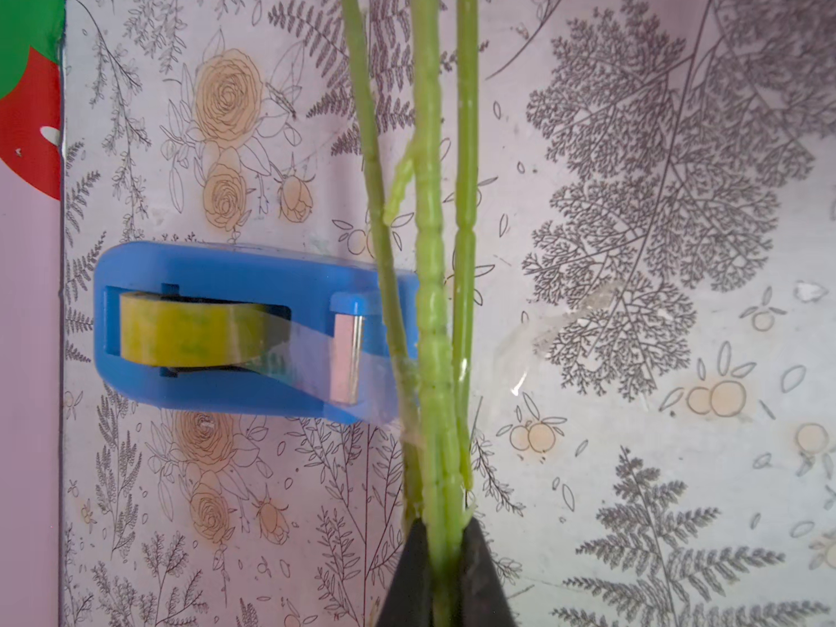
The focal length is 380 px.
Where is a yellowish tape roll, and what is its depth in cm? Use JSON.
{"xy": [172, 333], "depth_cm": 11.7}
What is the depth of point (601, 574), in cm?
12.9
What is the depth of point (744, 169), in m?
0.110
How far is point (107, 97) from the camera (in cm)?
18.4
